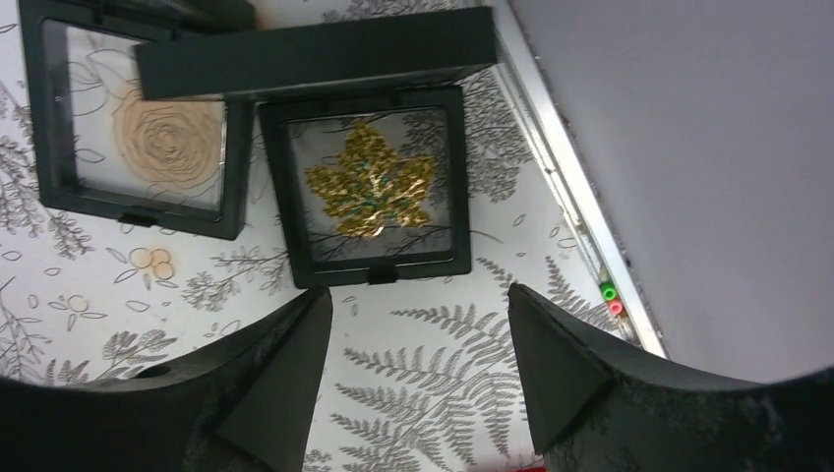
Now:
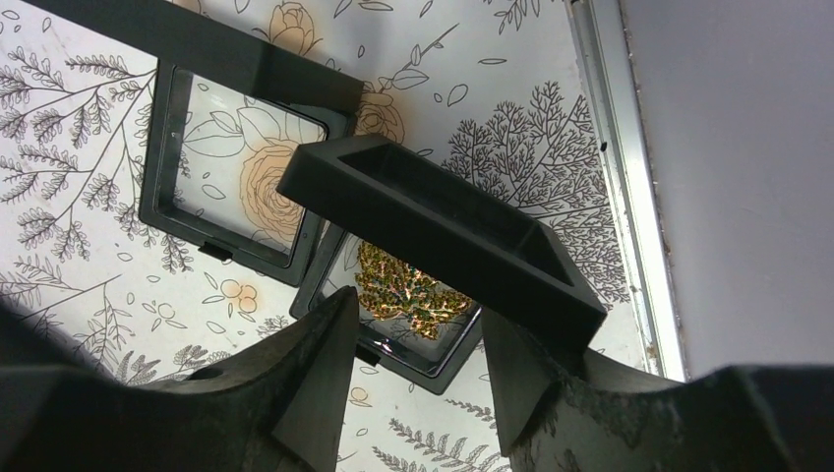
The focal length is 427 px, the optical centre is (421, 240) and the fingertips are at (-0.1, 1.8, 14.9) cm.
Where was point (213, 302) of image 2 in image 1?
[126, 278]
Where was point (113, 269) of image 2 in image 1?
[4, 274]
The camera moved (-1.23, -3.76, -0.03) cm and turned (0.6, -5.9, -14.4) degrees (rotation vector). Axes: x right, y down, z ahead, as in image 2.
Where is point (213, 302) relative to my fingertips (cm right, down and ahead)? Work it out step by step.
In image 1: (126, 278)
Lens distortion: small
Corrected for the turn = (126, 278) rotated by (-0.6, 5.9, 14.4) degrees = (186, 215)
Disparity in y = 215 − 302 = -87 px
Pixels from centre = 215 − 240 = -25 px
Depth = (focal length × move down − pixels from centre × move ahead) / disparity = (427 × (-3.76) − (-25) × (-0.03)) / (-87) = (-1605.52 − 0.75) / (-87) = -1606.27 / (-87) = 18.5 cm
Right of the camera = (x − centre x) × depth / focal length = (213 − 421) × 18.5 / 427 = -9.0 cm
Down from the camera = (y − centre y) × depth / focal length = (302 − 240) × 18.5 / 427 = 2.7 cm
From the fingertips = (right, down, depth) − fingertips = (-9.0, 2.7, 18.5) − (-0.1, 1.8, 14.9) = (-8.9, 0.9, 3.6) cm
Between the fingers? no
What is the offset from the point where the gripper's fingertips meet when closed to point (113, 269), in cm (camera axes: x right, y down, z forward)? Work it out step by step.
In image 1: (4, 274)
Lens distortion: small
Corrected for the turn = (4, 274) rotated by (-0.6, 5.9, 14.4) degrees = (86, 185)
Disparity in y = 185 − 269 = -84 px
Pixels from centre = 185 − 240 = -55 px
Depth = (focal length × move down − pixels from centre × move ahead) / disparity = (427 × (-3.76) − (-55) × (-0.03)) / (-84) = (-1605.52 − 1.65) / (-84) = -1607.17 / (-84) = 19.1 cm
Right of the camera ≈ -13.9 cm
Down from the camera ≈ 1.3 cm
From the fingertips = (right, down, depth) − fingertips = (-13.9, 1.3, 19.1) − (-0.1, 1.8, 14.9) = (-13.8, -0.5, 4.2) cm
Between the fingers? no
